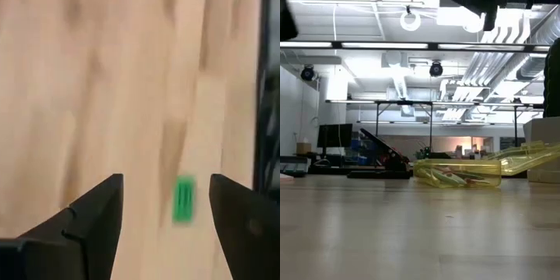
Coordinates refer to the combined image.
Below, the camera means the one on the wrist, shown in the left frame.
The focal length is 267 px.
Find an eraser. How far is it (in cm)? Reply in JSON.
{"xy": [184, 199], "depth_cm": 30.1}
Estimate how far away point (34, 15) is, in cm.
26.4
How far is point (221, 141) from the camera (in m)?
0.333
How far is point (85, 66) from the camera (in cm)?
27.7
